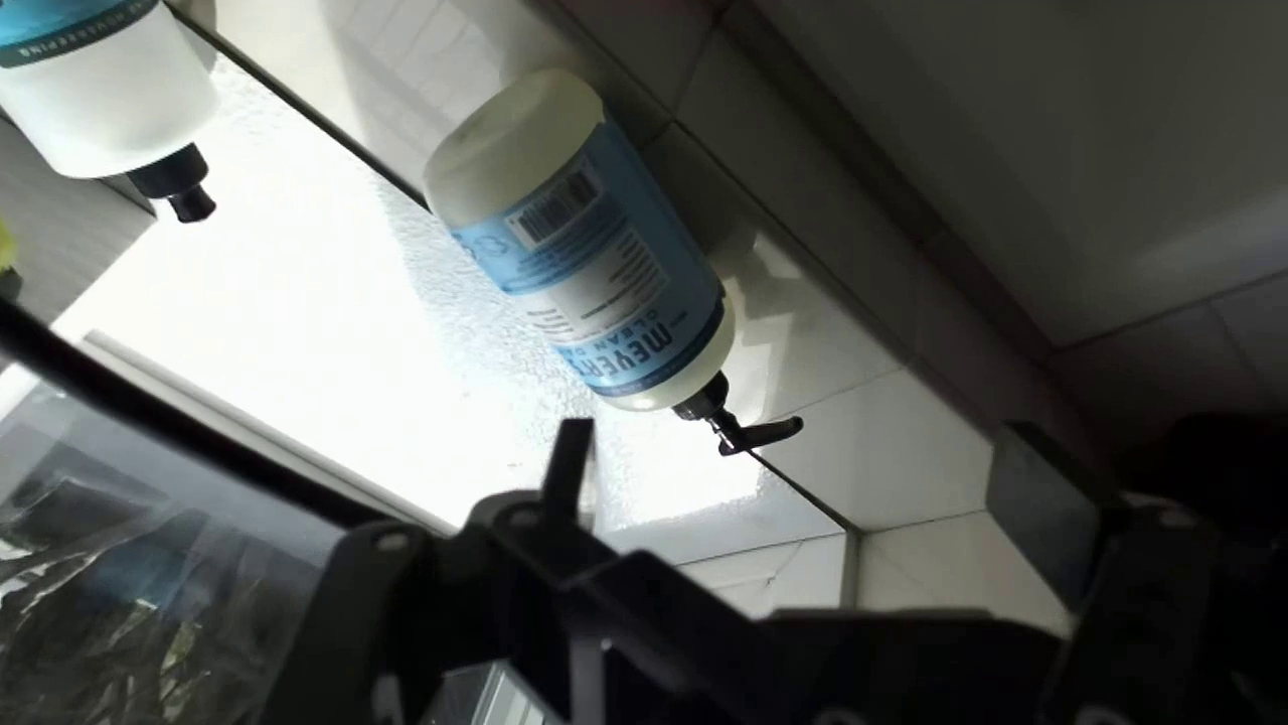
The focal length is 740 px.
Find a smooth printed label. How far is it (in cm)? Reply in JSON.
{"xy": [588, 253], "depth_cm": 23.4}
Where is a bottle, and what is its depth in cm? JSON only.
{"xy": [543, 194], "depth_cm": 22.0}
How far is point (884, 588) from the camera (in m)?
0.411
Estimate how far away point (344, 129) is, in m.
0.298
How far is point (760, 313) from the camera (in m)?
0.320
